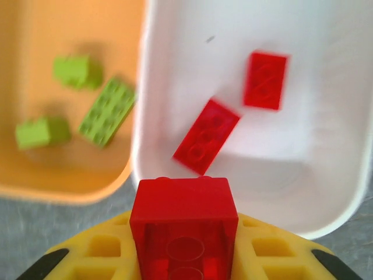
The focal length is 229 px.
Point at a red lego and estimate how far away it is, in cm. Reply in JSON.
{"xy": [183, 224], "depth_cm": 6.6}
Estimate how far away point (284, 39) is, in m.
0.21
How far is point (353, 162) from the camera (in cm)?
16.5
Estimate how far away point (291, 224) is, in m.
0.17
